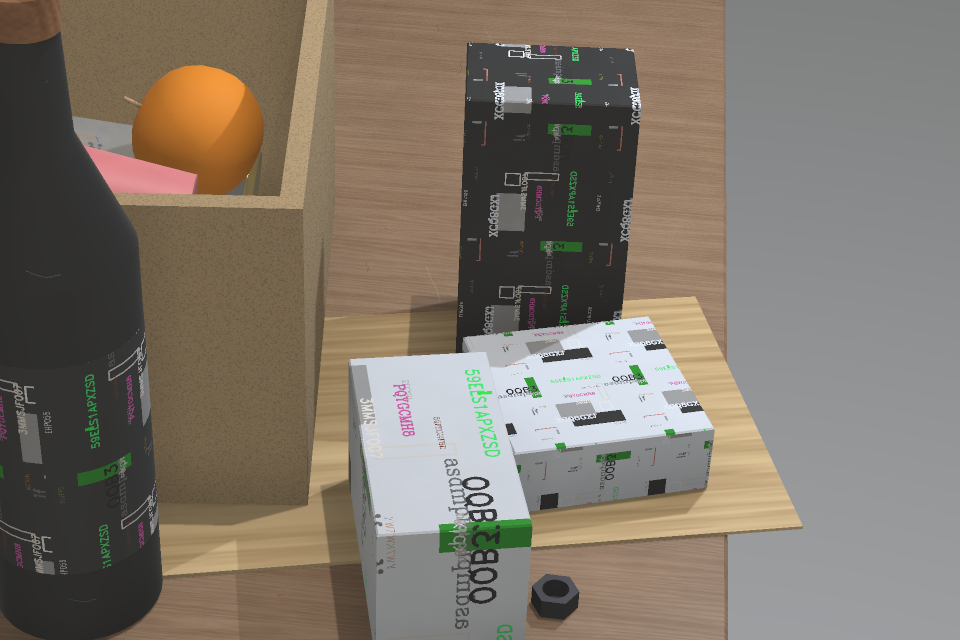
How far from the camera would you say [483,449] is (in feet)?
2.833

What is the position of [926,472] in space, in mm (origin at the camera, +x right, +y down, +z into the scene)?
(531, 181, 2259)

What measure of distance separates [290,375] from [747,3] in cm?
261.3

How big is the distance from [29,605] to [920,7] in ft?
9.240

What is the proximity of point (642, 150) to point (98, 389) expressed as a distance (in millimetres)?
568

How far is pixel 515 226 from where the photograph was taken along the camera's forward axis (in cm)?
100.0

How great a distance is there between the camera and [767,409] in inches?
92.68

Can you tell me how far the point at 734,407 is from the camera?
1025 mm

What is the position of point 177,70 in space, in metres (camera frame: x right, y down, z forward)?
(-0.161, -0.133, 1.011)

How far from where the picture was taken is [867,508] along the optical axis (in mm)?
2198

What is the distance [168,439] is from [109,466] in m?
0.107

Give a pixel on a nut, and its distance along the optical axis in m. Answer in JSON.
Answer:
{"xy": [555, 589], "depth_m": 0.893}

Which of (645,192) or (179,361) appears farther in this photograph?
(645,192)

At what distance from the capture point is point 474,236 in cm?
100.3

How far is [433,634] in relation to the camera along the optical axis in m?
0.847

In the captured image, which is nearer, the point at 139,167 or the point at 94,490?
the point at 94,490

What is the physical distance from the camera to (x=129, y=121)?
1.145m

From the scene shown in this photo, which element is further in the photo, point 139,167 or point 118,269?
point 139,167
